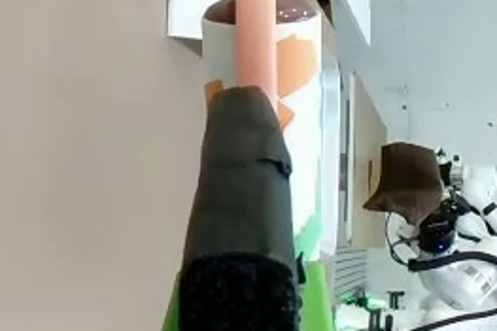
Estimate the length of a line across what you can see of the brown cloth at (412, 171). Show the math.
Physical size ≈ 13.2 cm
Opposite edges: (399, 212), (421, 146)
Size in pixels = √((421 − 399)² + (212 − 146)²) = 70 px
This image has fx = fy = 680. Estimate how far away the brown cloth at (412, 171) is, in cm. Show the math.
Depth = focal length × physical size / size in pixels = 680 × 13.2 / 70 = 128.2 cm
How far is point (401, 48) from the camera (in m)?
4.238
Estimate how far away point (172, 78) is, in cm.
58.1
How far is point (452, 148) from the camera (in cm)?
401.9
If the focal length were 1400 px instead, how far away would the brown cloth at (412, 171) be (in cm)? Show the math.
Depth = focal length × physical size / size in pixels = 1400 × 13.2 / 70 = 264.0 cm
